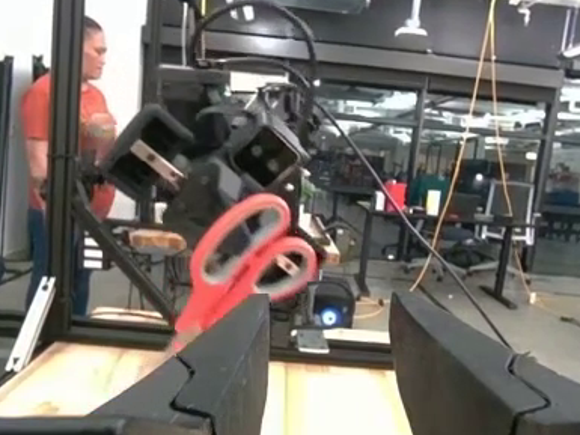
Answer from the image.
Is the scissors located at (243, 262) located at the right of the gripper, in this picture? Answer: nope
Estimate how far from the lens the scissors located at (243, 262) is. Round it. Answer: about 29 centimetres
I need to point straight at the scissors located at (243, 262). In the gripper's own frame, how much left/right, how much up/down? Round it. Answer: 4 centimetres to the left, 6 centimetres down
